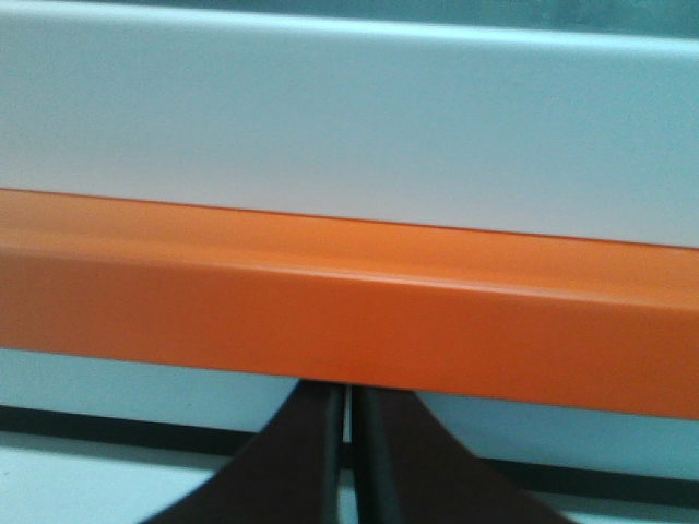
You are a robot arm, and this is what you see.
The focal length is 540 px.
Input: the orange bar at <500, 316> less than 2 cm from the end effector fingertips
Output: No
